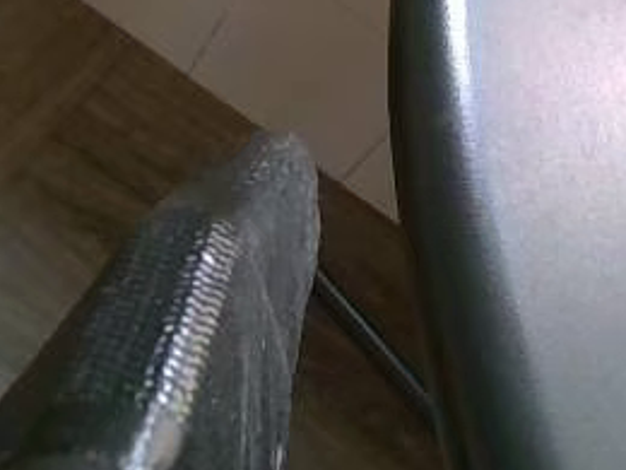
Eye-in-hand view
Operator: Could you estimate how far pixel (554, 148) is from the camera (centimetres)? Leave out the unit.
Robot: 17
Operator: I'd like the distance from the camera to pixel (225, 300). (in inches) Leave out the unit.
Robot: 3
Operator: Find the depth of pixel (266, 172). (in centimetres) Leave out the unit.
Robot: 9
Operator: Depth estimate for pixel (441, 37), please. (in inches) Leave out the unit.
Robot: 7
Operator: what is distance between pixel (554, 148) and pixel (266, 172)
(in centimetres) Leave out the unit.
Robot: 9
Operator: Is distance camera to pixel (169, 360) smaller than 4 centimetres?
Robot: no
